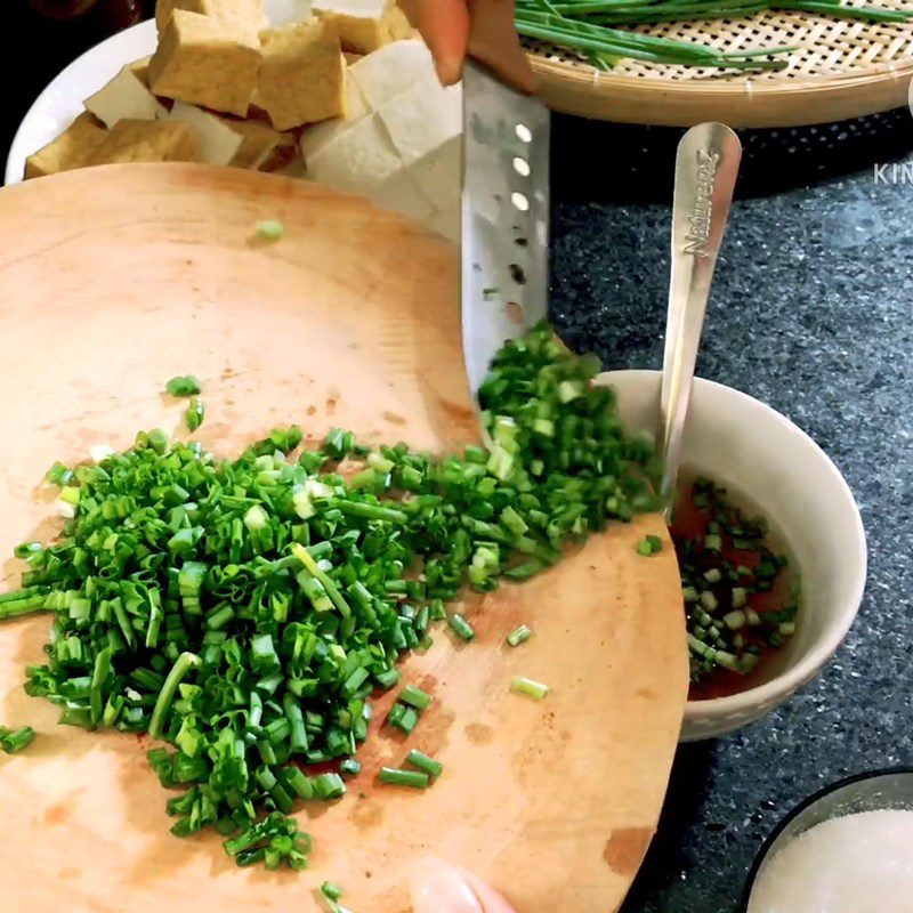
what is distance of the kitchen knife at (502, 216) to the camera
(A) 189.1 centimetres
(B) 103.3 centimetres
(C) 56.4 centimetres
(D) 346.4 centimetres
C
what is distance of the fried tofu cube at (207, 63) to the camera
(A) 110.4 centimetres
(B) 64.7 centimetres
B
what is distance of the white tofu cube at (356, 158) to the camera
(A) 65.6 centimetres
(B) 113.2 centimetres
A
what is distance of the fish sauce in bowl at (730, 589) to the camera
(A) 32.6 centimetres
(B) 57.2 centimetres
B
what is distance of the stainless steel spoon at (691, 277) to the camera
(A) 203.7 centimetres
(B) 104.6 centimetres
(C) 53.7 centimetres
C
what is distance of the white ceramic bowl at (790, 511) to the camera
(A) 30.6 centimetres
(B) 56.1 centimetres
B
